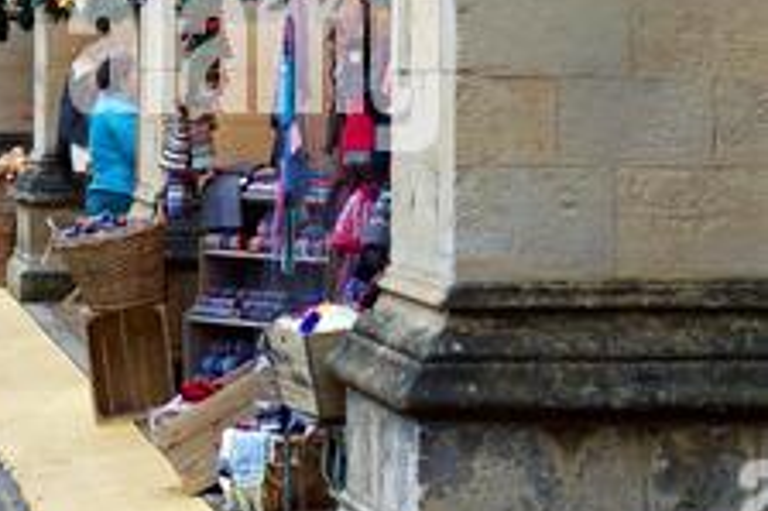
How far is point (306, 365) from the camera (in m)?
10.359
